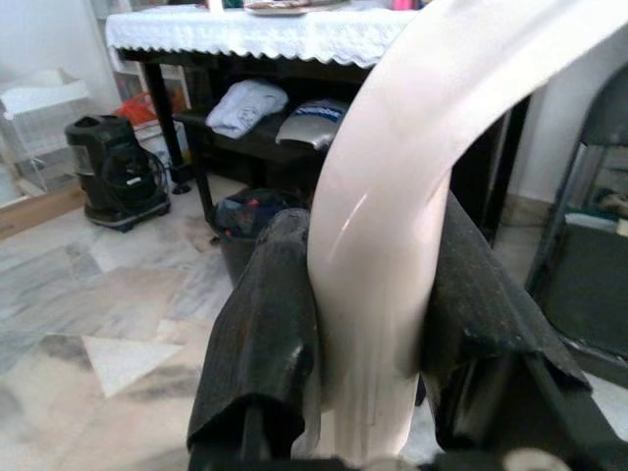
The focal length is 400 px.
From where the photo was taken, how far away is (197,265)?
129.1 centimetres

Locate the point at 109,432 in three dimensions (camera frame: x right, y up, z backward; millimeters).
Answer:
(-441, -446, -848)

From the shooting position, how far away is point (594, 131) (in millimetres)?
719

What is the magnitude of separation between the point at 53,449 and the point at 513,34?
107.6cm

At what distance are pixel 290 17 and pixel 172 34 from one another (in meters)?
0.45

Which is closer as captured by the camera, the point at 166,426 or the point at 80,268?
the point at 166,426

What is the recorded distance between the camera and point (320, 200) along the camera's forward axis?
2.43 inches

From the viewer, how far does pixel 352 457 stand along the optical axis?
0.271ft

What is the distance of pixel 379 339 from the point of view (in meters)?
0.07

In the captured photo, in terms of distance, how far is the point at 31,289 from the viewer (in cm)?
123.3

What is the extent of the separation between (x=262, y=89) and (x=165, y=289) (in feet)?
2.18

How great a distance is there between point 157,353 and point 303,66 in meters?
0.82

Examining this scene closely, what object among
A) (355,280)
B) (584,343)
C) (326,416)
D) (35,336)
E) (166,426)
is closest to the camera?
(355,280)

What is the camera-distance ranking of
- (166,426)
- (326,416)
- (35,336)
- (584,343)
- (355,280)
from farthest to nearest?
(35,336), (166,426), (584,343), (326,416), (355,280)

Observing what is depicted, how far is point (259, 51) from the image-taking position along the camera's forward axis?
108.1 cm

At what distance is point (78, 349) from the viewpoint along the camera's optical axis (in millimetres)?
1022

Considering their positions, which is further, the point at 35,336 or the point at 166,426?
the point at 35,336

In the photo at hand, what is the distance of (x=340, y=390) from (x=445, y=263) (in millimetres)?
31

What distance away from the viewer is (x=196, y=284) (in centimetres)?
121.6

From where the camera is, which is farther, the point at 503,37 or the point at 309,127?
the point at 309,127

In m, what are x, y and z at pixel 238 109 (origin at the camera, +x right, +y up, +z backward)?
(-0.214, 0.325, -1.123)

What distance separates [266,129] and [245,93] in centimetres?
15.0

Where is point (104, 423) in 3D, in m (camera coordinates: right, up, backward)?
(-0.459, -0.434, -0.861)
